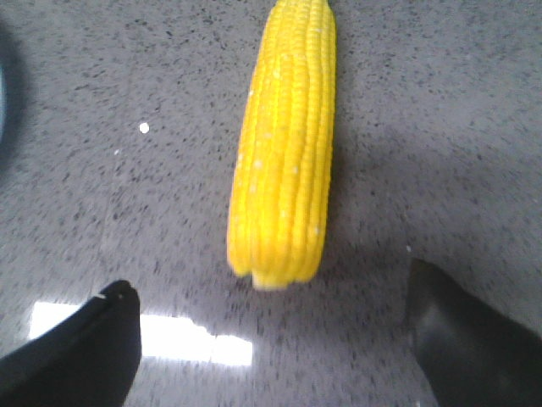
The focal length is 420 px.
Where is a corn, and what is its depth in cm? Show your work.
Location: (283, 170)
Endpoints: (240, 139), (331, 148)
Size in pixels = √((331 − 240)² + (148 − 139)²) = 91 px
Real size ≈ 4.8 cm
Distance from the camera = focal length × real size ÷ size in pixels = 420 × 4.8 ÷ 91 = 22.2 cm
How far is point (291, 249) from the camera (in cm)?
20.1
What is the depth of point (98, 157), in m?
0.250
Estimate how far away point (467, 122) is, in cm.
25.3
